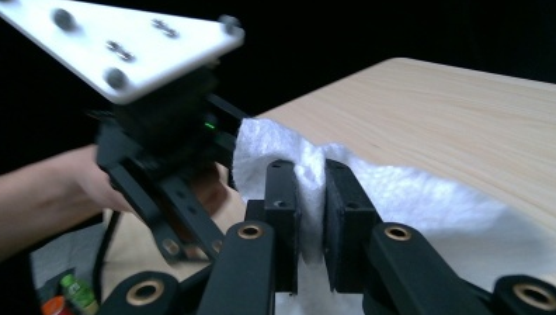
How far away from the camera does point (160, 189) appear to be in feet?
0.497

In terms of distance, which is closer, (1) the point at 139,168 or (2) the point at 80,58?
(2) the point at 80,58

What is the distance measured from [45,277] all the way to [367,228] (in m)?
1.629

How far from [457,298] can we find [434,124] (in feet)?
1.305

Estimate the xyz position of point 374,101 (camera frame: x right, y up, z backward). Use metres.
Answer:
(0.154, 0.089, -0.492)

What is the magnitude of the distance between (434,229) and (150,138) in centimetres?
12.1

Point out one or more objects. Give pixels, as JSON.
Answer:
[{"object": "white tissue", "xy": [427, 203]}]

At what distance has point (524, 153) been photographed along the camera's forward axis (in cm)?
31.6

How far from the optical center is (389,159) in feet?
1.183

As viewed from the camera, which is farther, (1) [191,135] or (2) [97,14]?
(1) [191,135]

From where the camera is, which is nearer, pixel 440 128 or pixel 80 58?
pixel 80 58

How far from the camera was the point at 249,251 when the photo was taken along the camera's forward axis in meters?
0.061

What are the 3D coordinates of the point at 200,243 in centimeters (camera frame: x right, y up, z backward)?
(-3.7, -4.1, -14.3)

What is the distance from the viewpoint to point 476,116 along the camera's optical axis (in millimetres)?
393

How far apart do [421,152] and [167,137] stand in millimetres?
305

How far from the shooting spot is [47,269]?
4.133 feet

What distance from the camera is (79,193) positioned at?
8.73 inches

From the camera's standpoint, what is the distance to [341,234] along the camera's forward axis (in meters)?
0.074
